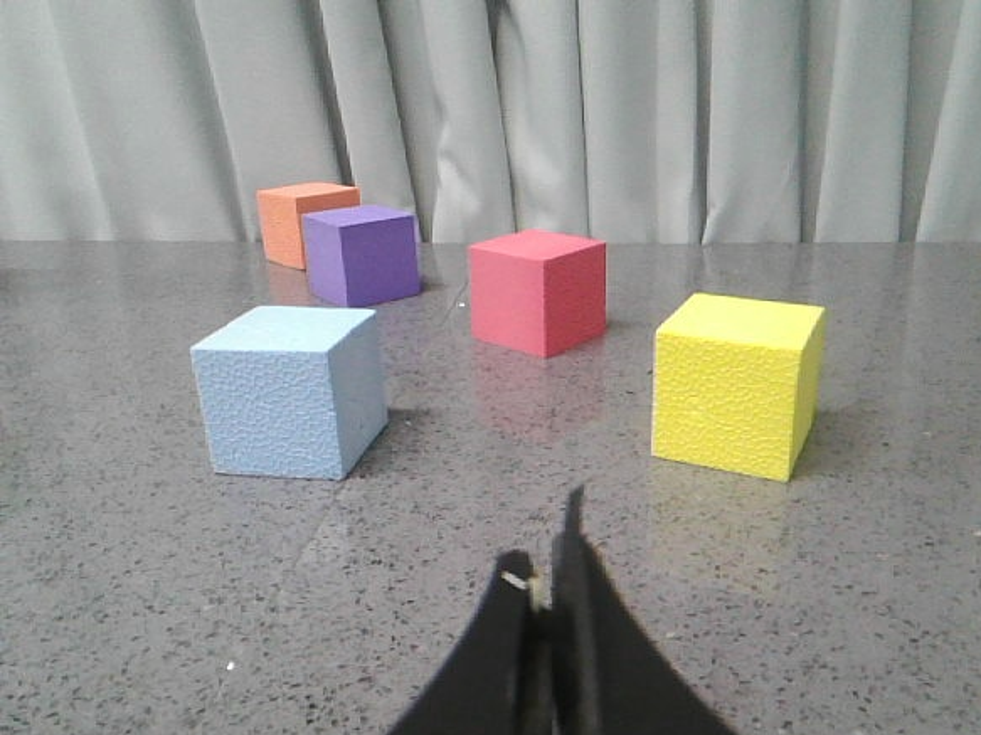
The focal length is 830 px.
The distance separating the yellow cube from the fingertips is 23.6 centimetres.
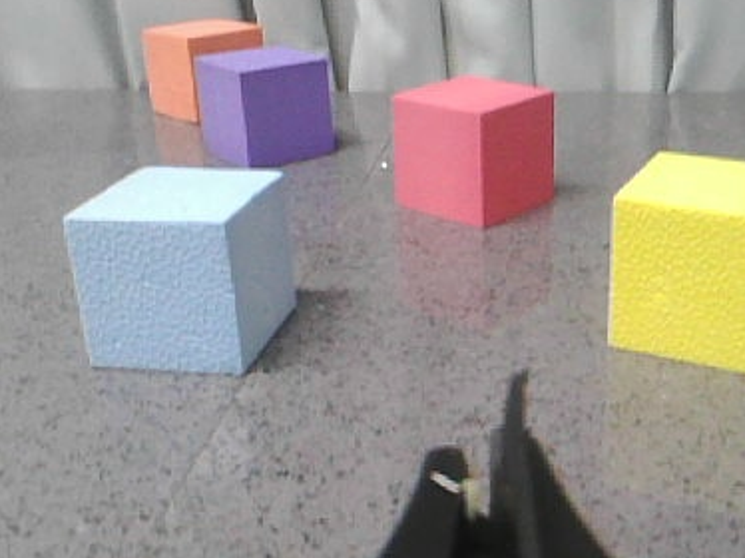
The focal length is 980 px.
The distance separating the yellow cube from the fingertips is 23.6 centimetres.
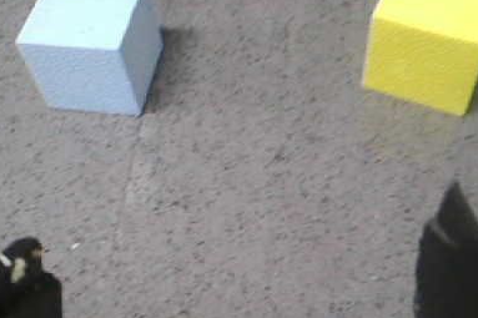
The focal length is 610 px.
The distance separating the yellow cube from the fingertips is 24.9 centimetres.
